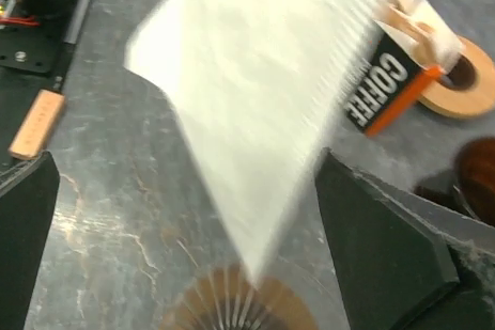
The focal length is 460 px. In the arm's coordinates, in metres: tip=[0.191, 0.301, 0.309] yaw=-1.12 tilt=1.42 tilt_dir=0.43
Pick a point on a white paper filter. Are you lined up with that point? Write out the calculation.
White paper filter: at (250, 45)
Where the gripper would land, going straight down: (185, 162)
Gap right in the picture ≈ 0.011 m
Gap up in the picture ≈ 0.014 m
Picture right, in the arm's axes = (cos(yaw), sin(yaw)) = (cos(-1.12), sin(-1.12)) = (0.436, -0.900)
Picture up, in the arm's axes = (-sin(yaw), cos(yaw)) = (0.900, 0.436)
Move = gap right × picture right + gap up × picture up = 0.011 × (0.436, -0.900) + 0.014 × (0.900, 0.436) = (0.017, -0.004) m
Target = tip + move = (0.191, 0.301) + (0.017, -0.004) = (0.208, 0.297) m
Distance to move = √(0.017² + (-0.004)²) = 0.017 m
Lined up (within 0.02 m)? 0.017 < 0.02, so yes
